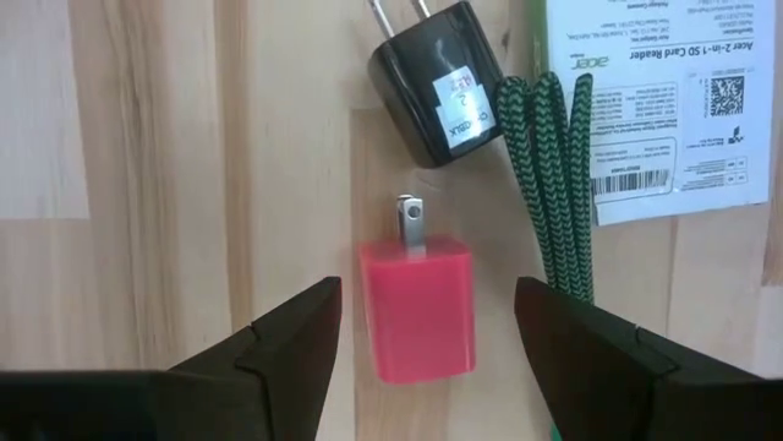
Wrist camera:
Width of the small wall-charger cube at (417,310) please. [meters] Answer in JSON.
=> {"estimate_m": 0.032}
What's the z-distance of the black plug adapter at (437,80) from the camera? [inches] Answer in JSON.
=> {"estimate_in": 4.3}
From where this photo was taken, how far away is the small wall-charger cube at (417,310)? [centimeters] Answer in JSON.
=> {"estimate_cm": 11.9}
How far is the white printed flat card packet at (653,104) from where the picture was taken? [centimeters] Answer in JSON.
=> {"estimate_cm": 13.7}
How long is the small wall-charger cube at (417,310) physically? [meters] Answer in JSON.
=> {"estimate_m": 0.057}
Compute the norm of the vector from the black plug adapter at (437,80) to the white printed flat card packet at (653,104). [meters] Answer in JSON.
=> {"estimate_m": 0.082}
